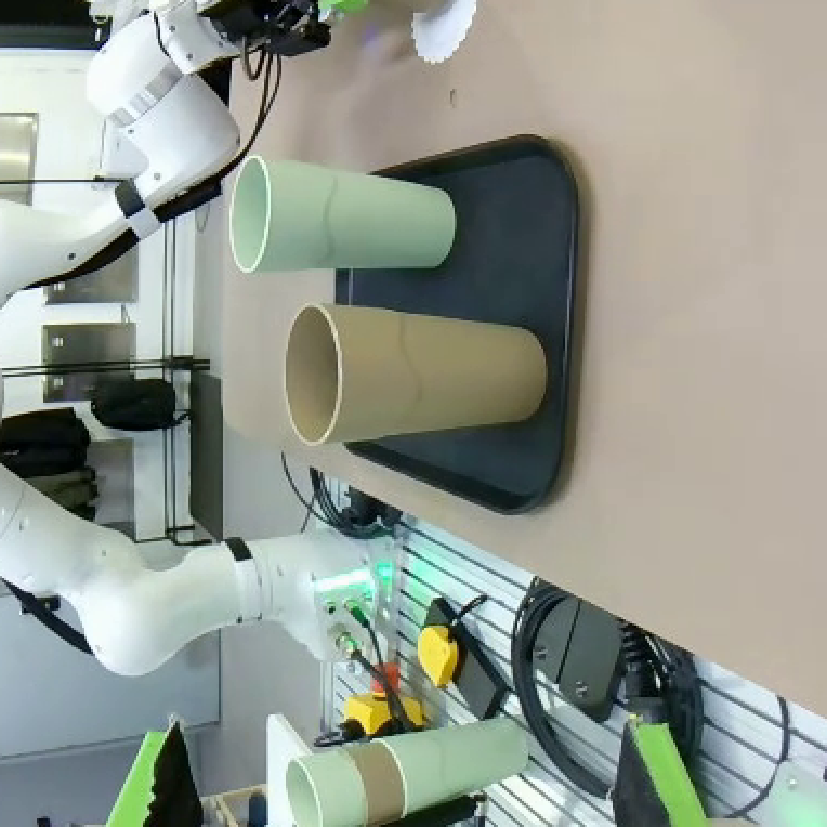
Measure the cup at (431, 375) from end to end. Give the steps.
Real size ≈ 17.2 cm
Endpoints: (284, 375), (546, 375)
Size in the image = 546 − 284 = 262 px
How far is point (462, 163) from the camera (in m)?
0.546
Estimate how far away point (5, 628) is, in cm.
378.3
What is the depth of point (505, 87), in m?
0.500
